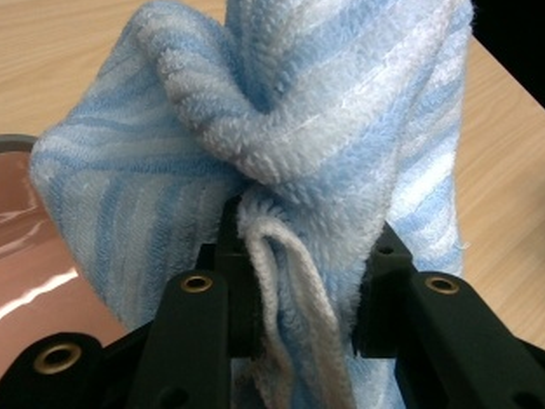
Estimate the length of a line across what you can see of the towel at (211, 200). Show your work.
Real span ≈ 12.1 cm
Edges: (44, 200), (453, 200)
Apparent span = 453 - 44 = 409 px
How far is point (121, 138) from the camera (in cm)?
11.5
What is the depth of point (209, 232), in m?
0.096
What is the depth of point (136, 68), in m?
0.115
